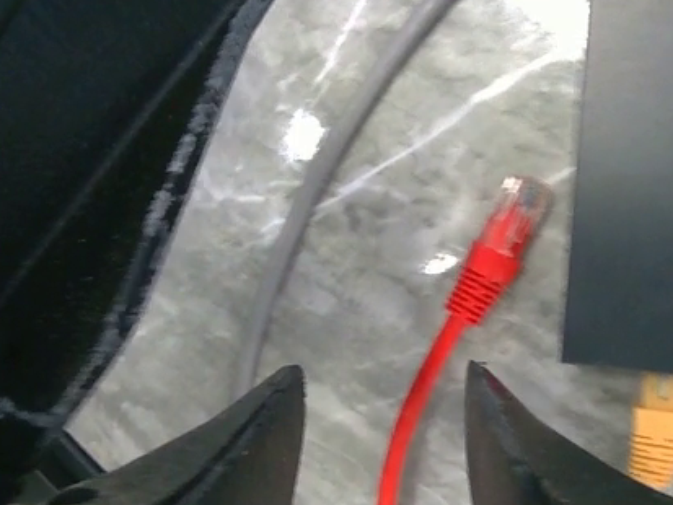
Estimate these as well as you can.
[INFO] the yellow plug side relative to gripper (left/right): right
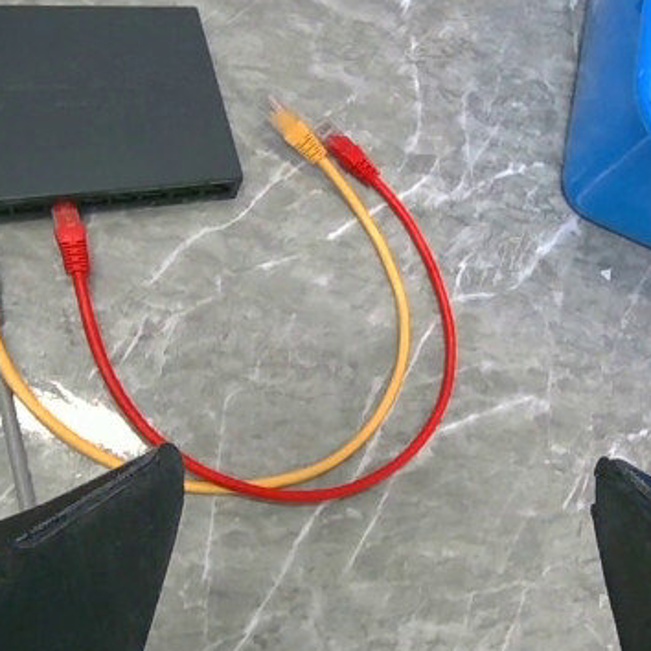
[INFO] the yellow plug at pixel [296, 133] side relative to gripper (left/right): left
